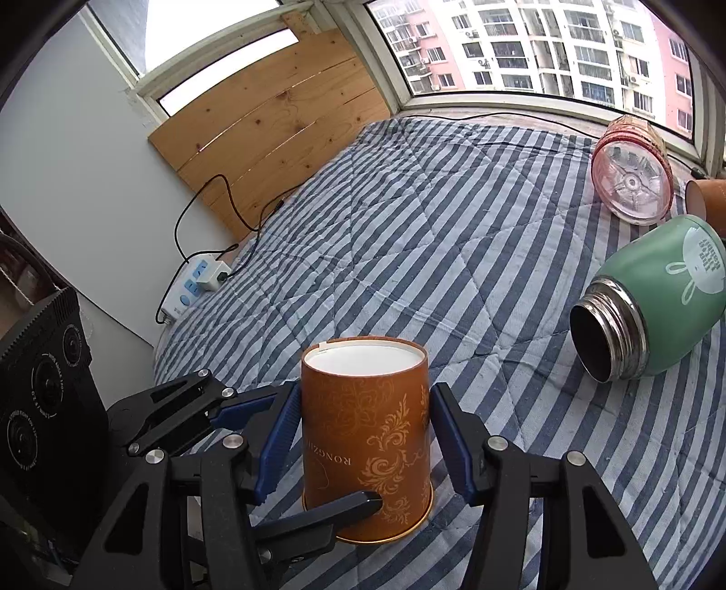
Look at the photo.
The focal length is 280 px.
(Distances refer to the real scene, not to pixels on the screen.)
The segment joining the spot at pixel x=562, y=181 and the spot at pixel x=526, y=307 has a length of 16.7cm.
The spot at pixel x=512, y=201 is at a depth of 22.7cm.
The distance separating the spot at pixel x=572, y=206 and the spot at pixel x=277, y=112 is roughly 49.1cm.
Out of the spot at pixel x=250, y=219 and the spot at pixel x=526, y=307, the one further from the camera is the spot at pixel x=250, y=219.
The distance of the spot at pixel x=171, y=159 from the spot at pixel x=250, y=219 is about 19.4cm.
